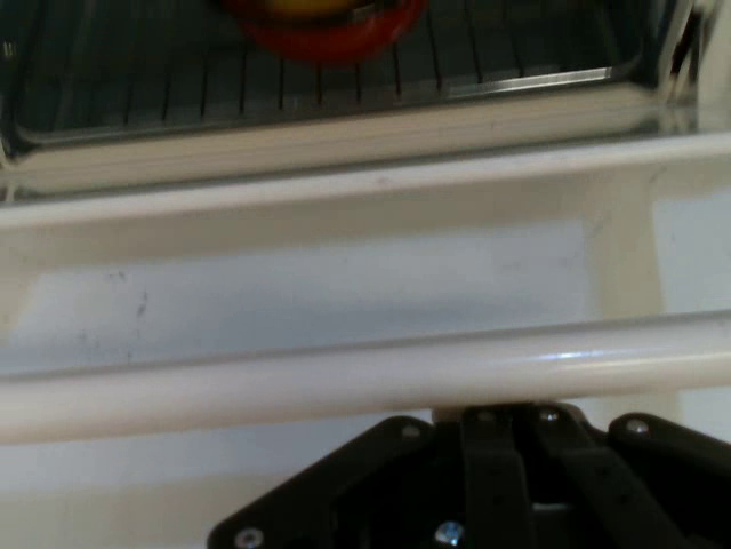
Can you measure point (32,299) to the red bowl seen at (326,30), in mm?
232mm.
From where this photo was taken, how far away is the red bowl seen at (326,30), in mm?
367mm.
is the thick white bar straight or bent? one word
Straight
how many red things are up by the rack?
There is one red thing by the rack.
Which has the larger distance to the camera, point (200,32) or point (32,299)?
Point (200,32).
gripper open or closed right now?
Looks mostly closed
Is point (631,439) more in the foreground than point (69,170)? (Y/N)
Y.
